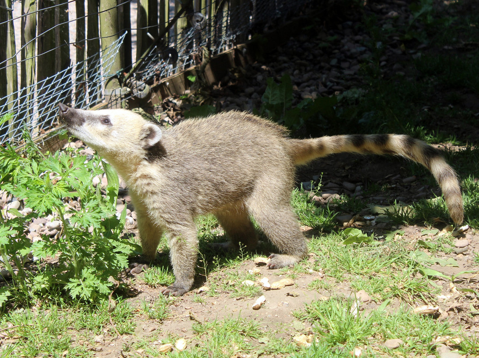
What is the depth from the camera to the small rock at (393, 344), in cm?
290.4
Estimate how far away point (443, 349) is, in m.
2.861
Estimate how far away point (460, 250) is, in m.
3.914
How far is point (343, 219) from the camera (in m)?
4.656
